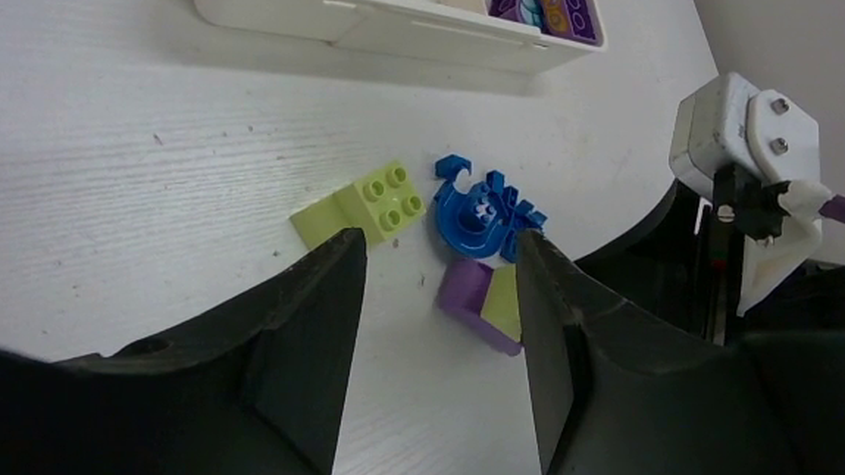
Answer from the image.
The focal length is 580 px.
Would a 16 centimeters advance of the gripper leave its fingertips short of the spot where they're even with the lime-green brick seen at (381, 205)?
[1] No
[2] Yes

1

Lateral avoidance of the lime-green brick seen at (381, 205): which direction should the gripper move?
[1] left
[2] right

2

